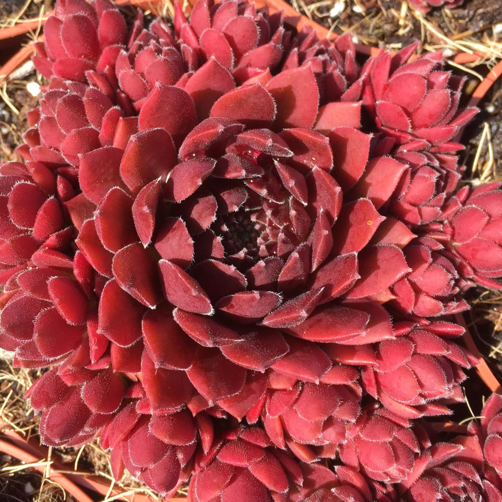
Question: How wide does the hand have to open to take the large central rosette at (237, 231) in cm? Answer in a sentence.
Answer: The large central rosette at (237, 231) is approximately 7.7 cm in width.

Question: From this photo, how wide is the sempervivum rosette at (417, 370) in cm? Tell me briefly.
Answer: The sempervivum rosette at (417, 370) measures 2.8 cm across.

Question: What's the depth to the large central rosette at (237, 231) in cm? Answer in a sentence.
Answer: Measured from the camera, the large central rosette at (237, 231) is 17.4 cm away.

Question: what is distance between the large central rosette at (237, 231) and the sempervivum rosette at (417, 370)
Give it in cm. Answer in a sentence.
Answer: Between the large central rosette at (237, 231) and the sempervivum rosette at (417, 370), the distance is 5.7 cm.

